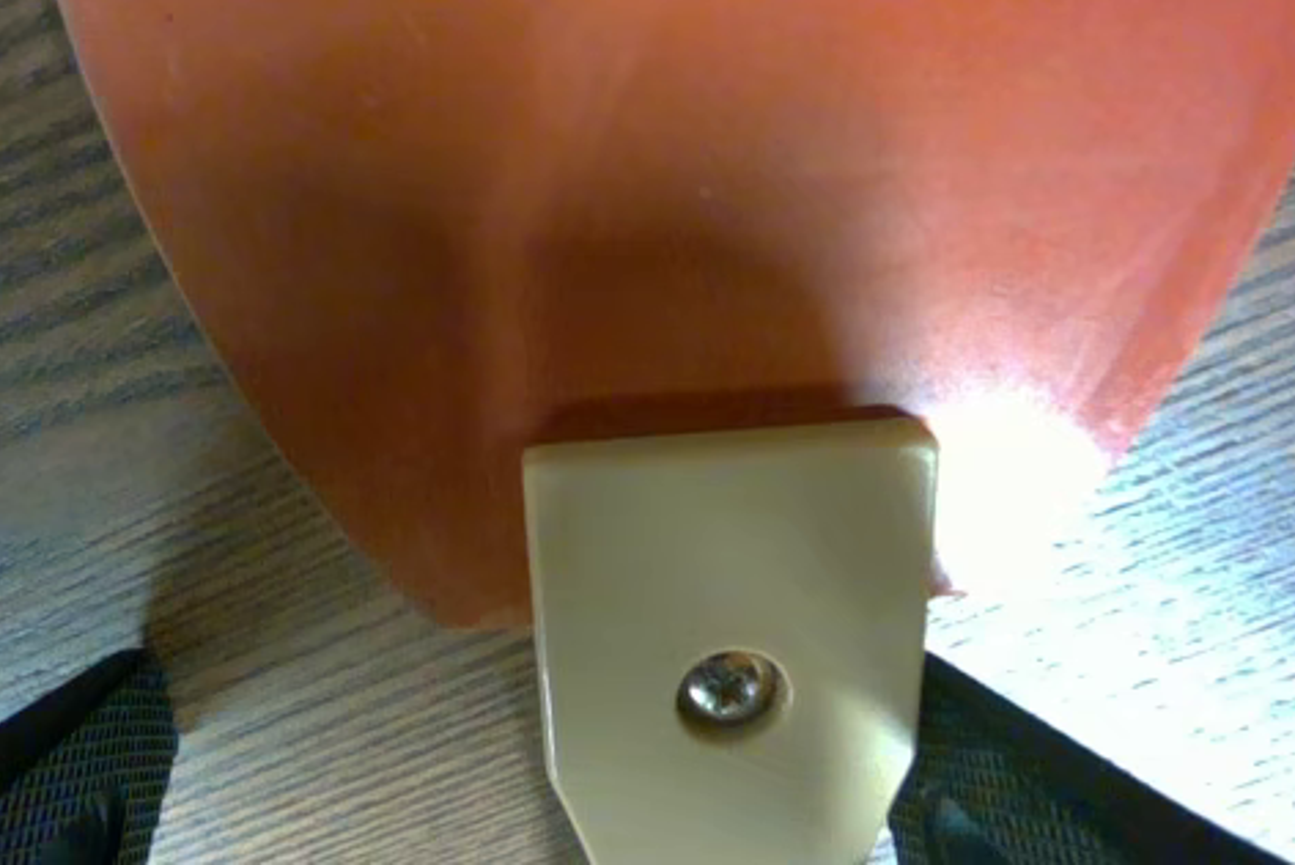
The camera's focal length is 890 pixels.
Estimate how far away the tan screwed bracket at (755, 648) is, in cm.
7.7
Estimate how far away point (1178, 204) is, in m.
0.078
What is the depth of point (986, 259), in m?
0.079
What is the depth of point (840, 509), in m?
0.073
